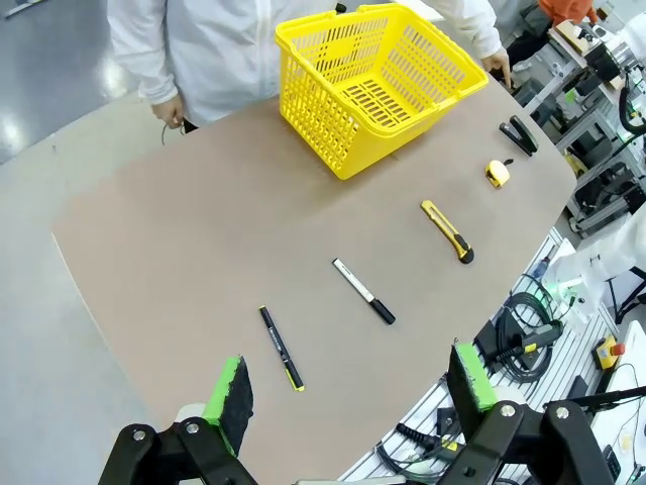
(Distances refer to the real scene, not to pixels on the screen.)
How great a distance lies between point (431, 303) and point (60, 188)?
62.51 inches

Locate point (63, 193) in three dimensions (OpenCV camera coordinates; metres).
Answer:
(-1.153, -0.235, 1.329)

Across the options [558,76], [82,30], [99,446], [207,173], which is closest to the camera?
[207,173]

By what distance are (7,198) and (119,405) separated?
3.554ft

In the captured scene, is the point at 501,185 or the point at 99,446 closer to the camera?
the point at 501,185

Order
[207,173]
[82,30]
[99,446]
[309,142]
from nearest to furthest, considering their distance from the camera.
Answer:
[207,173] → [309,142] → [99,446] → [82,30]

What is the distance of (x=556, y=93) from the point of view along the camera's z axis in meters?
2.107

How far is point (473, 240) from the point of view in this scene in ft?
2.240

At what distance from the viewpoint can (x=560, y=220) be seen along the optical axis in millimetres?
2114

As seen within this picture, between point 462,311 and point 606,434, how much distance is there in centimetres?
67.7

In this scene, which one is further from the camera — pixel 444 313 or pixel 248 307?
pixel 444 313

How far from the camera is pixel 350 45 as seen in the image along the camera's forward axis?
25.30 inches

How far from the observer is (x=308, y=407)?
48.8 centimetres

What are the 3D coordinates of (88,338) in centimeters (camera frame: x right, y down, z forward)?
(-88.6, 35.0, 115.7)

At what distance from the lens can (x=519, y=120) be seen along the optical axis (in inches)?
32.54

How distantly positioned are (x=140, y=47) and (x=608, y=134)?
2265mm

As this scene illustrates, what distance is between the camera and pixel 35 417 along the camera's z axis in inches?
38.00

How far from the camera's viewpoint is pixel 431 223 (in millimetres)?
666

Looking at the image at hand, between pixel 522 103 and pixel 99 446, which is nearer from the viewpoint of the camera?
pixel 99 446

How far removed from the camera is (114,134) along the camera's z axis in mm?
1504

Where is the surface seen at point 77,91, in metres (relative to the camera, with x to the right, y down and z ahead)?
(-1.220, -0.771, 1.414)

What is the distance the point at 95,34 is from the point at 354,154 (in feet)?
5.058

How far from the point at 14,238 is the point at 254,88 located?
1333 millimetres
